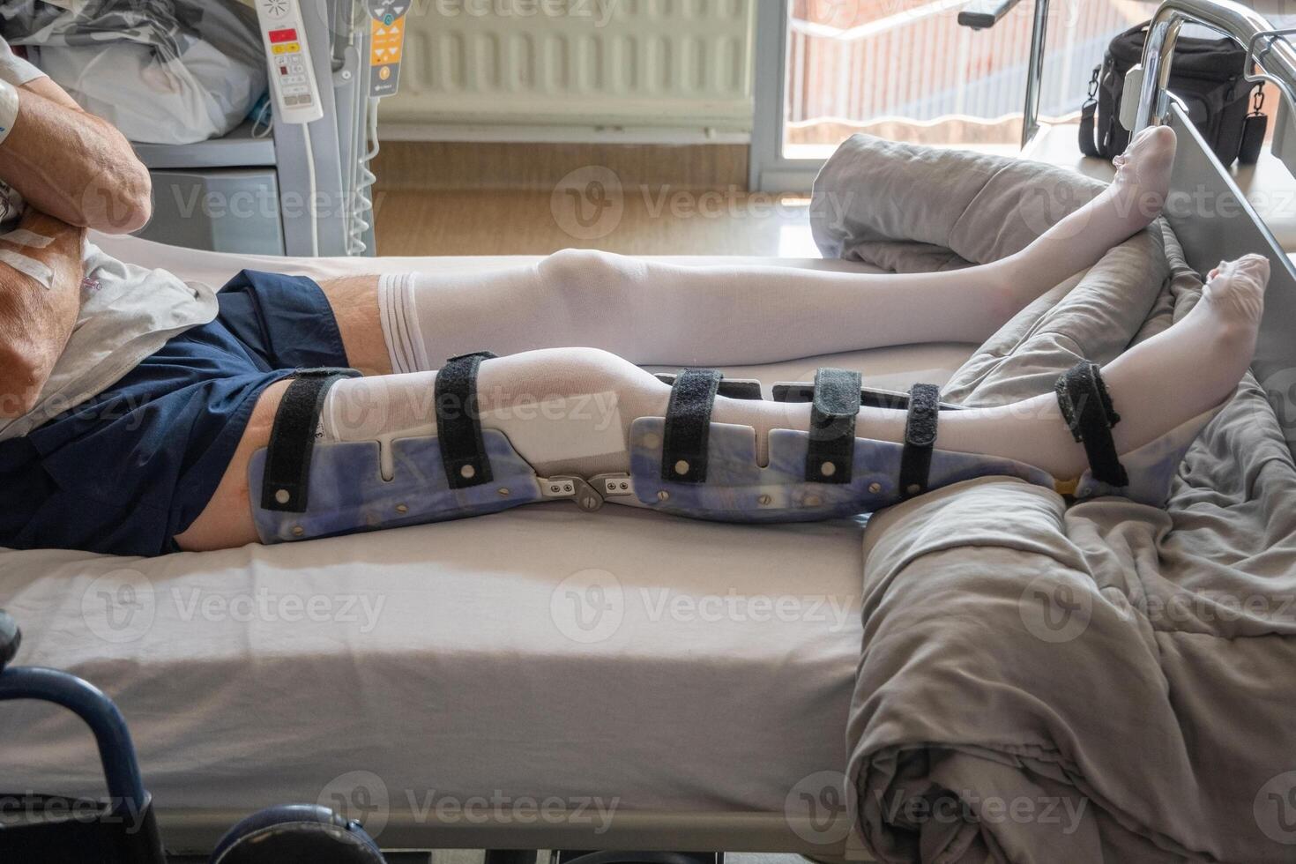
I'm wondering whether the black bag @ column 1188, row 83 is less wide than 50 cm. Yes.
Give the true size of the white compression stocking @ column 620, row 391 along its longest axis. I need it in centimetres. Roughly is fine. Measured end to end, the white compression stocking @ column 620, row 391 is approximately 80 cm.
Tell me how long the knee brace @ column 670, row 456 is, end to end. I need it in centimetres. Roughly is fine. Judging from the image, the knee brace @ column 670, row 456 is about 81 cm long.
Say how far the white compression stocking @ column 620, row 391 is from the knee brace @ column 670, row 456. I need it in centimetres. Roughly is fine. Taking depth into account, the white compression stocking @ column 620, row 391 and the knee brace @ column 670, row 456 are 7 cm apart.
